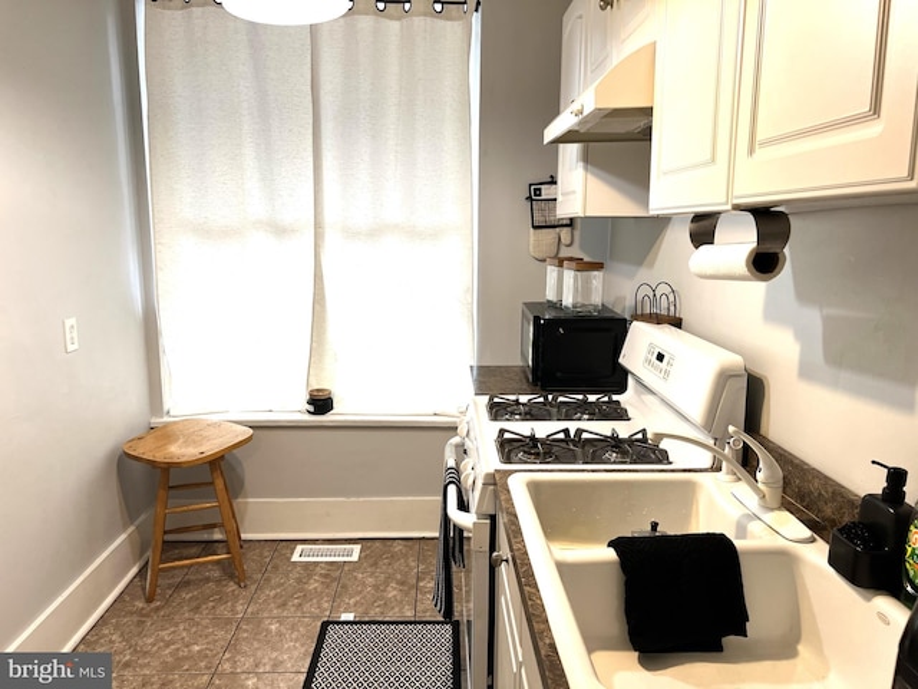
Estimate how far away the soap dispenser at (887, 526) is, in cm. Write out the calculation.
Opposite edges: (902, 468), (889, 591)
Real size ≈ 18.4 cm
Apparent size = √((902 - 889)² + (591 - 468)²) = 124 px
Focal length ≈ 660 px
Depth = focal length · real size / apparent size = 660 · 18.4 / 124 = 97.9 cm
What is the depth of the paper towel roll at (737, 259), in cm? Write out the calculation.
Opposite edges: (688, 262), (786, 262)
Real size ≈ 17.3 cm
Apparent size = 786 - 688 = 98 px
Depth = focal length · real size / apparent size = 660 · 17.3 / 98 = 116.5 cm
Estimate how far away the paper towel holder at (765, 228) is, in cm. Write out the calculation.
Opposite edges: (689, 230), (790, 230)
Real size ≈ 17.7 cm
Apparent size = 790 - 689 = 101 px
Depth = focal length · real size / apparent size = 660 · 17.7 / 101 = 115.7 cm
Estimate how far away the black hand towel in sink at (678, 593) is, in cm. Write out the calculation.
Opposite edges: (623, 594), (745, 594)
Real size ≈ 20.5 cm
Apparent size = 745 - 623 = 122 px
Depth = focal length · real size / apparent size = 660 · 20.5 / 122 = 110.9 cm
